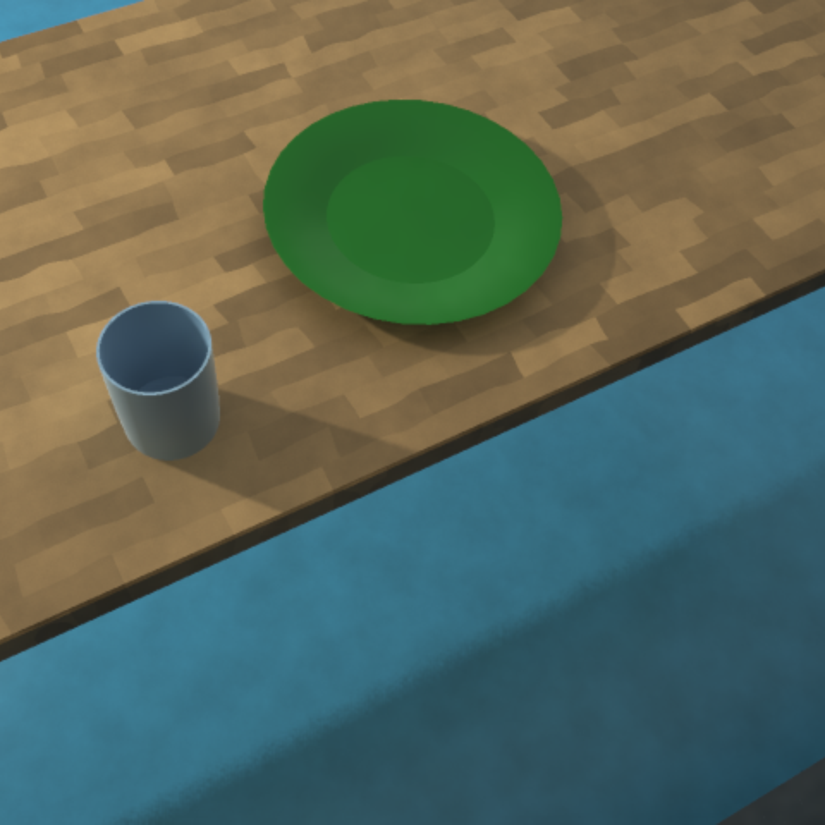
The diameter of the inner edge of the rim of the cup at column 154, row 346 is 6.5 centimeters.
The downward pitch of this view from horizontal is 59 deg.
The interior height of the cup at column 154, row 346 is 8.1 centimeters.
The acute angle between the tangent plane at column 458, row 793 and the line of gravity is 90 deg.
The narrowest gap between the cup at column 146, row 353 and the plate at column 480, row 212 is 10.1 centimeters.
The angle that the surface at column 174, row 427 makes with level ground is 89 deg.
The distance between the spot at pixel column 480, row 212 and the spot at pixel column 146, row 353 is 29.0 centimeters.
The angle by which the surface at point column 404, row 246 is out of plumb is 90 deg.
